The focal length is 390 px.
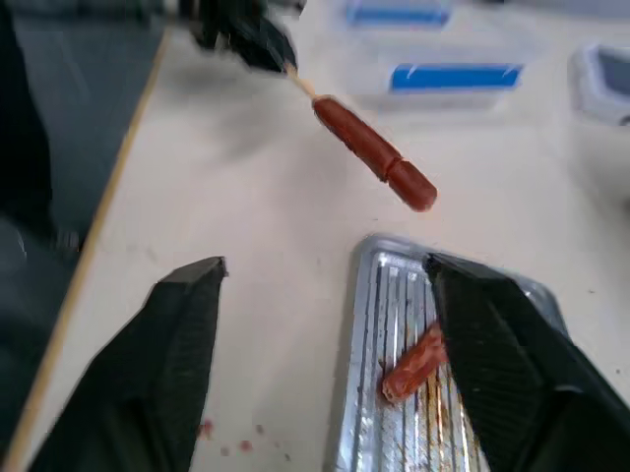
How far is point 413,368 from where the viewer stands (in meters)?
0.21

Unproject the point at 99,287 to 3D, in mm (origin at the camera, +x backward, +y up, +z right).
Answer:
(-236, -33, -129)

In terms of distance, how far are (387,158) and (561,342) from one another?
0.575 feet

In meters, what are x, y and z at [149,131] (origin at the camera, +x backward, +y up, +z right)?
(-0.341, 0.091, -0.142)

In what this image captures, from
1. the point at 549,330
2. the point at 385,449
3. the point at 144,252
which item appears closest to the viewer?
the point at 549,330

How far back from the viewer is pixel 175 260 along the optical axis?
25.8 cm

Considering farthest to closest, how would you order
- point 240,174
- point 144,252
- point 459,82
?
1. point 459,82
2. point 240,174
3. point 144,252

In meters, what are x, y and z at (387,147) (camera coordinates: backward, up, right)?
(-0.231, 0.052, 0.046)

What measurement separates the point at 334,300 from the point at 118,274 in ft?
0.45

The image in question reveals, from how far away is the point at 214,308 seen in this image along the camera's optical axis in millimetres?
91

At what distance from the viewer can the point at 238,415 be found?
0.649ft

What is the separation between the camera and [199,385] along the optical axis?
0.07 meters

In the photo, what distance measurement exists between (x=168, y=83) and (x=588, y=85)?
509 mm

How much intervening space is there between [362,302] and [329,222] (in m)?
0.08

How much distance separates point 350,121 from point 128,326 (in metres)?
0.22

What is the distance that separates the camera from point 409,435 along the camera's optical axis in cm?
19.8

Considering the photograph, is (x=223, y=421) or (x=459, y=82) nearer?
(x=223, y=421)

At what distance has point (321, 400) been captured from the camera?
208mm

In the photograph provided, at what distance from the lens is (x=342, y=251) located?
0.923ft

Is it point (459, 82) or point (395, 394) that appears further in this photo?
point (459, 82)

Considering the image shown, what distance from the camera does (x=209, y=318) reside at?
0.278 ft

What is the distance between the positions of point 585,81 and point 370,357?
20.09 inches

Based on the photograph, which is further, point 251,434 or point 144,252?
point 144,252
